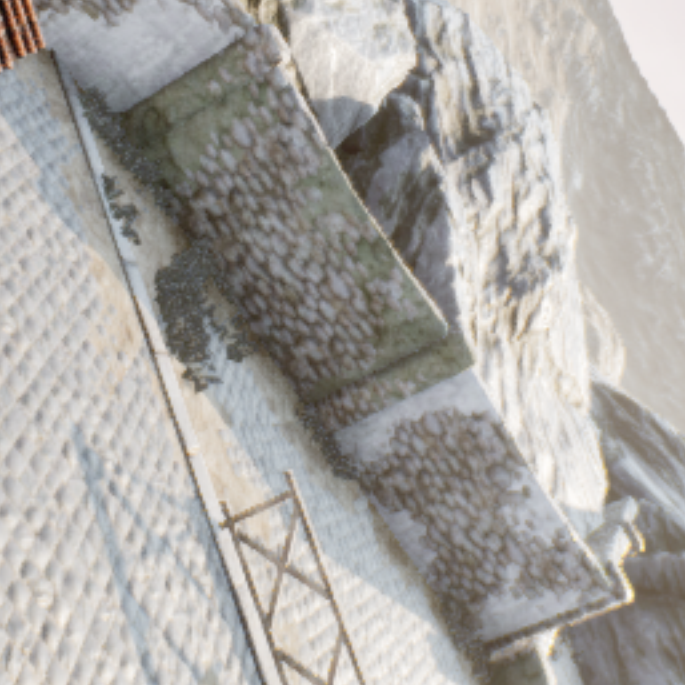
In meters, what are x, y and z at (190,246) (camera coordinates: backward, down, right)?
(-14.82, -1.74, -2.69)

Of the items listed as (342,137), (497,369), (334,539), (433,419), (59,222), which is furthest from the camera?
(497,369)

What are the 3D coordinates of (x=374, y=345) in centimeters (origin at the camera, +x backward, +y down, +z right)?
(-1571, -7, 53)

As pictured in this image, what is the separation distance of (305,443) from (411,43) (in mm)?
8994

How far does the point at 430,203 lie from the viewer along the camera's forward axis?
700 inches

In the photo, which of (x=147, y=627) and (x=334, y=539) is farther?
(x=334, y=539)

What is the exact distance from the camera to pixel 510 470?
1685cm

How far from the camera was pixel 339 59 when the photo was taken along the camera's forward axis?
15.9 metres

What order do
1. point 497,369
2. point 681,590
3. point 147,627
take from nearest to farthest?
point 147,627 → point 497,369 → point 681,590

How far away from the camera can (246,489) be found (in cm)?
1303

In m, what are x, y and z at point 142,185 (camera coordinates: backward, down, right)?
(-14.11, -2.70, -3.42)

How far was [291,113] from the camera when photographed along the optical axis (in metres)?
13.7

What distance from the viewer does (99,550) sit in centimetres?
953

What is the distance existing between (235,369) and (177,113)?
436 cm

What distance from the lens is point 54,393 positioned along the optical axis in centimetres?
982

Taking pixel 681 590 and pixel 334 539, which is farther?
pixel 681 590

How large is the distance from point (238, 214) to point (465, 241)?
6435 millimetres

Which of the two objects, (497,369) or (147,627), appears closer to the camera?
(147,627)

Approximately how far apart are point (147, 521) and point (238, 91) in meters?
6.86

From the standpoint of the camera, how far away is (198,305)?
46.3 feet

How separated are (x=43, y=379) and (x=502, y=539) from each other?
1058cm

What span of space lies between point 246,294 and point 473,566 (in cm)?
700

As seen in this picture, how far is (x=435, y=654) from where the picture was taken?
668 inches
